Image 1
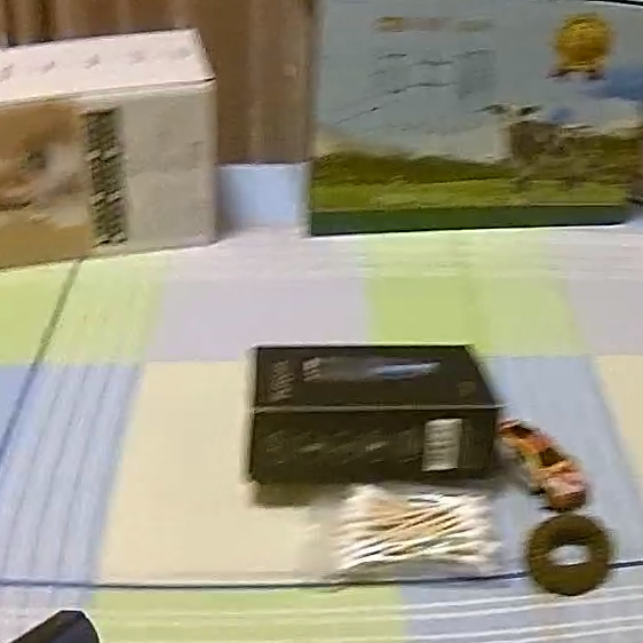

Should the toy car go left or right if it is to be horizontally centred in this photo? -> left
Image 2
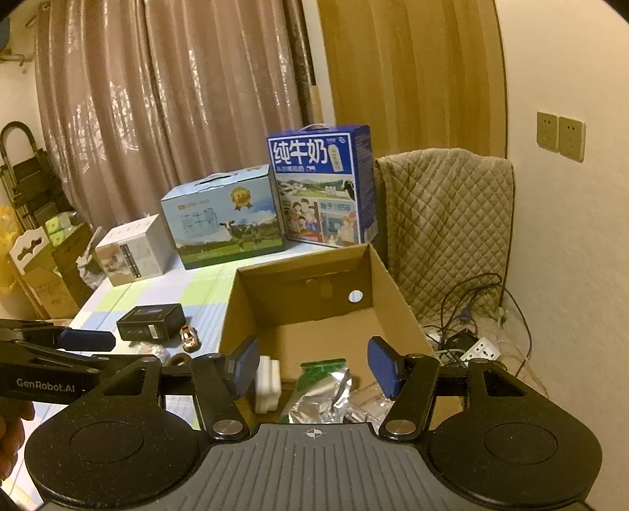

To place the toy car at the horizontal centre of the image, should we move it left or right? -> right
